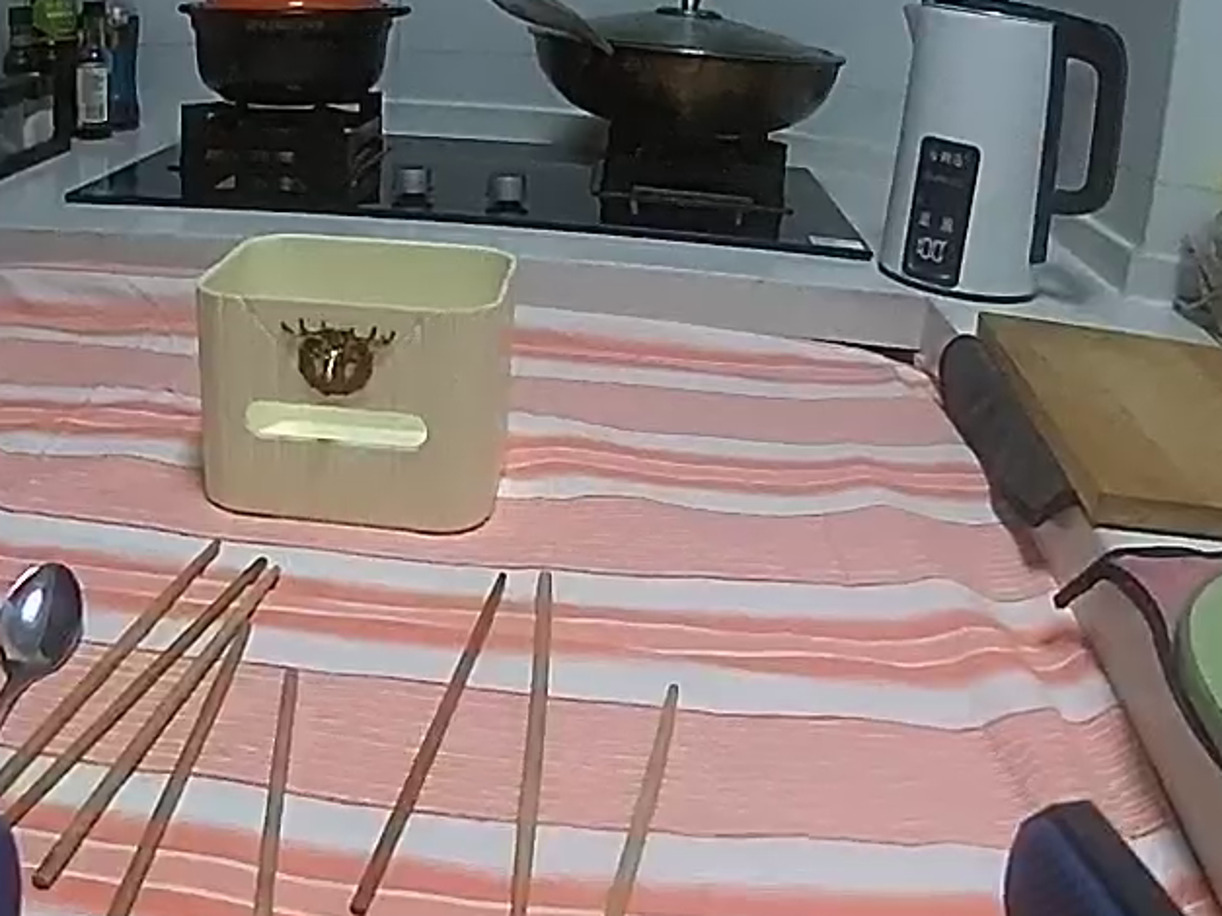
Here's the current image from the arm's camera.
Input: If the photo were mistakenly rotated 180 degrees and then flipped left-to-right, which side of centre would the cutting board at (1162, 433) be on, left or right? Answer in JSON.
Output: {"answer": "right"}
Input: Poking the cream utensil box at (349, 355) so it moves away from the image's vertical centre line: left or right side? Answer in JSON.
Output: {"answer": "right"}
